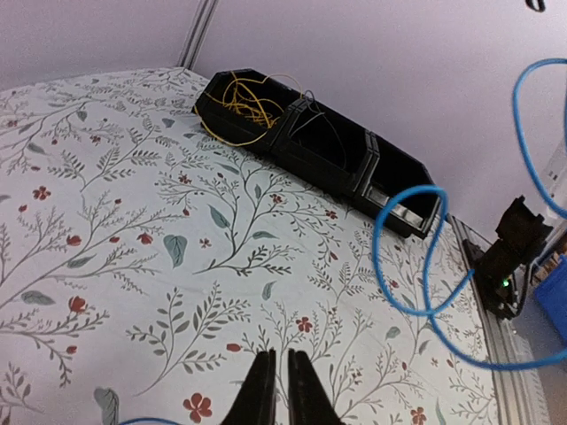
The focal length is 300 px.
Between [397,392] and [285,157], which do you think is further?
[285,157]

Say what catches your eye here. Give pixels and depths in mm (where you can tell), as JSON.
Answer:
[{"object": "dark thin wire", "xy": [335, 133]}, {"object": "black bin", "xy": [355, 181], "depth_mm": 382}]

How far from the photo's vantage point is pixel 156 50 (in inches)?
22.06

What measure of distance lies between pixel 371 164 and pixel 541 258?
59.6 centimetres

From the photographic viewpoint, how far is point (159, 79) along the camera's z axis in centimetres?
50.2

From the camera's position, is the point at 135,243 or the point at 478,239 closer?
the point at 135,243

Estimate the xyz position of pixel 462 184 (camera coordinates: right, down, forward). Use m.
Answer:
(0.406, -0.054, 0.595)

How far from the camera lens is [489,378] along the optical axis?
0.24 meters

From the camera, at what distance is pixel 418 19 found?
1.593ft

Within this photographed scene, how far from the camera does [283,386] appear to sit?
169mm

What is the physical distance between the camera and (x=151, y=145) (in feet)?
1.04

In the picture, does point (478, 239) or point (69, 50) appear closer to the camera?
point (69, 50)

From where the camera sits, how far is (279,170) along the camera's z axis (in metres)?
0.40

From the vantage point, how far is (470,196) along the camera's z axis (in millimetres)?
597

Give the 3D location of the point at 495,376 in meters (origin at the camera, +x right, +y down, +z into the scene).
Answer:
(0.247, 0.193, 0.250)

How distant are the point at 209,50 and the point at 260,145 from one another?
429 mm

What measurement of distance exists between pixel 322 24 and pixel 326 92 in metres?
0.15

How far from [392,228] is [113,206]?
354mm
